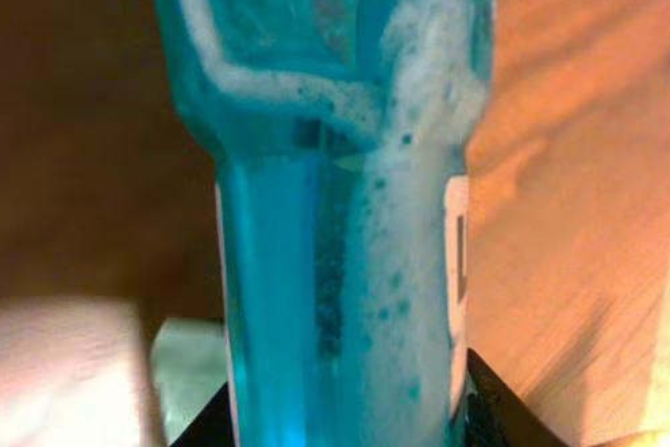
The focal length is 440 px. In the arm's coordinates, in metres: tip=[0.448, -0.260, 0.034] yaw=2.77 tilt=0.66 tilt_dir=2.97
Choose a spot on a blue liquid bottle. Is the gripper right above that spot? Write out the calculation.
Blue liquid bottle: at (332, 81)
Spot straight below the gripper: (269, 325)
Error right in the picture ≈ -0.013 m, after correcting for the viewing angle (in raw pixels, the point is right of the landing spot)
Error up in the picture ≈ 0.064 m
Picture right, in the arm's axes = (cos(yaw), sin(yaw)) = (cos(2.77), sin(2.77)) = (-0.932, 0.363)
Picture up, in the arm's axes = (-sin(yaw), cos(yaw)) = (-0.363, -0.932)
Move = error right × picture right + error up × picture up = -0.013 × (-0.932, 0.363) + 0.064 × (-0.363, -0.932) = (-0.011, -0.064) m
Target = tip + move = (0.448, -0.260) + (-0.011, -0.064) = (0.437, -0.324) m
Length of the move = √((-0.011)² + (-0.064)²) = 0.065 m
Lined up (within 0.02 m)? 0.065 ≥ 0.02, so no
